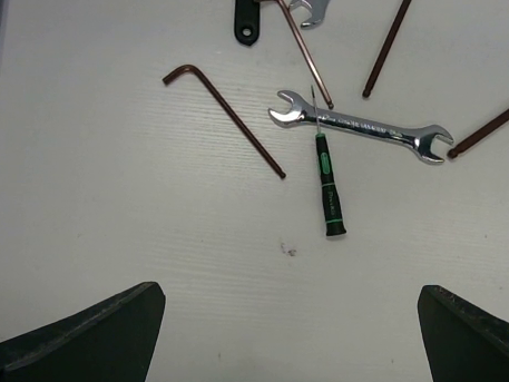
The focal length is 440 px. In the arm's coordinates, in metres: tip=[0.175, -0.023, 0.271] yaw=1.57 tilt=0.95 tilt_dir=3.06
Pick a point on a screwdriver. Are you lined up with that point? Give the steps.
Screwdriver: at (330, 186)
Going straight down, the gripper lands at: (269, 277)
Gap right in the image ~ 0.055 m
Gap up in the image ~ 0.085 m
Image right, in the arm's axes = (cos(yaw), sin(yaw)) = (cos(1.57), sin(1.57)) = (0.001, 1.000)
Image up, in the arm's axes = (-sin(yaw), cos(yaw)) = (-1.000, 0.001)
Move = gap right * image right + gap up * image up = 0.055 * (0.001, 1.000) + 0.085 * (-1.000, 0.001) = (-0.085, 0.055) m
Target = tip + move = (0.175, -0.023) + (-0.085, 0.055) = (0.090, 0.032) m
Distance to move = sqrt((-0.085)**2 + 0.055**2) = 0.101 m
Lined up (within 0.02 m)? 0.101 >= 0.02, so no
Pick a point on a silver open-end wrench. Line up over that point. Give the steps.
Silver open-end wrench: at (361, 125)
Going straight down, the gripper lands at: (269, 277)
Gap right in the image ~ 0.087 m
Gap up in the image ~ 0.148 m
Image right, in the arm's axes = (cos(yaw), sin(yaw)) = (cos(1.57), sin(1.57)) = (0.001, 1.000)
Image up, in the arm's axes = (-sin(yaw), cos(yaw)) = (-1.000, 0.001)
Move = gap right * image right + gap up * image up = 0.087 * (0.001, 1.000) + 0.148 * (-1.000, 0.001) = (-0.148, 0.087) m
Target = tip + move = (0.175, -0.023) + (-0.148, 0.087) = (0.027, 0.064) m
Distance to move = sqrt((-0.148)**2 + 0.087**2) = 0.172 m
Lined up to begin with (within 0.02 m)? 0.172 >= 0.02, so no
